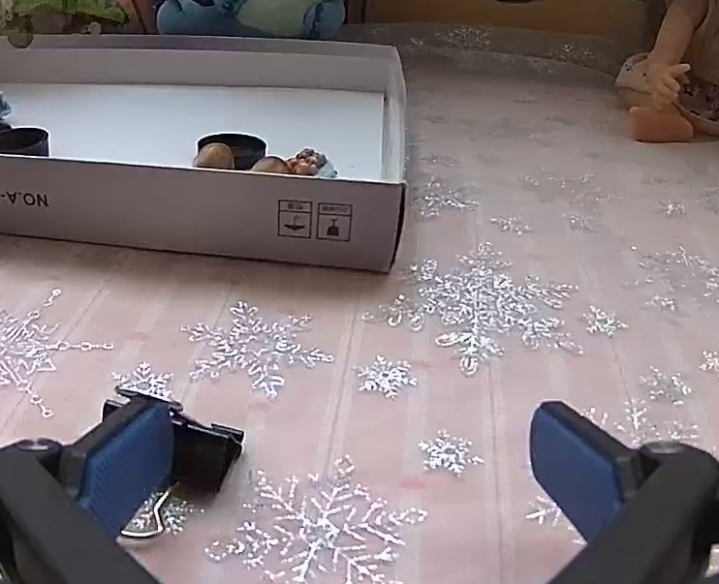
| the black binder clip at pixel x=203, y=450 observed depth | 16.9cm |
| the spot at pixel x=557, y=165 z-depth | 37.2cm |
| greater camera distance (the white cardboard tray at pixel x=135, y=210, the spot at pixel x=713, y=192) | the spot at pixel x=713, y=192 |
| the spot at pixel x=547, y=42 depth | 53.7cm |
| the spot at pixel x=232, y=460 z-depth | 17.8cm |
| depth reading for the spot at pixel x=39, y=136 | 32.9cm |
